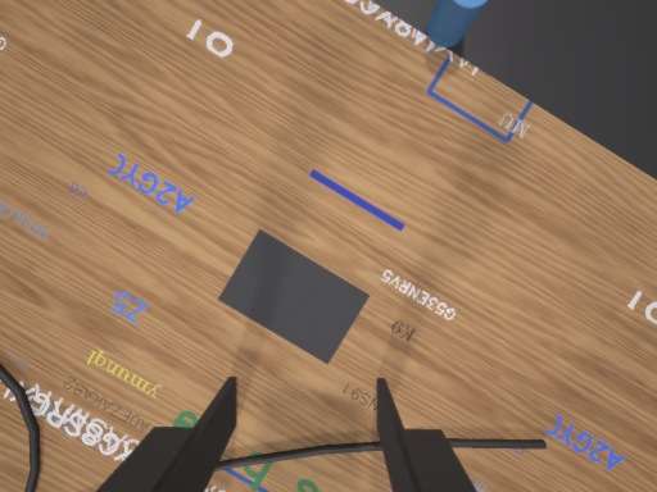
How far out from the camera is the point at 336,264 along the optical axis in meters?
0.149

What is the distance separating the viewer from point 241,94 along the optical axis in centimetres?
14.6

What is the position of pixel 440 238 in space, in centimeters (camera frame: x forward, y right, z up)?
(14.9, 5.3, 0.3)

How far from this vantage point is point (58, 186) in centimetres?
14.7

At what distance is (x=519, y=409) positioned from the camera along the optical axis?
15.3cm

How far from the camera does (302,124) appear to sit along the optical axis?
0.146 meters

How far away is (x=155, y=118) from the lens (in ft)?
0.479

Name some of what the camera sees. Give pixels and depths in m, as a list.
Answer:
- cylinder (452, 21): 0.128 m

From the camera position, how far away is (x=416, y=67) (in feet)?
0.478

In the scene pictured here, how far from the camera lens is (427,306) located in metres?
0.150

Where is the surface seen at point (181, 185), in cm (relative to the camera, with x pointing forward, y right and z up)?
(14.7, -6.9, 2.8)
